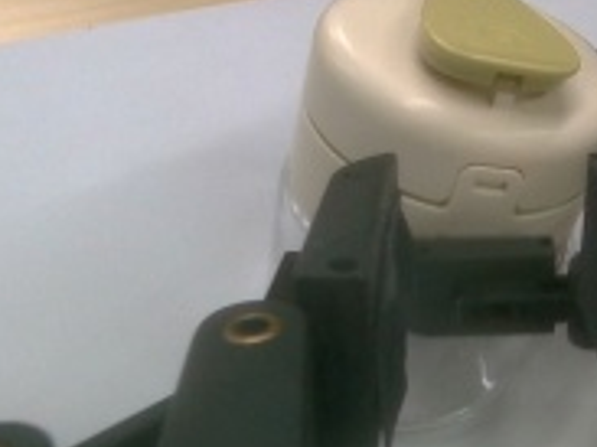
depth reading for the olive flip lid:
145mm.
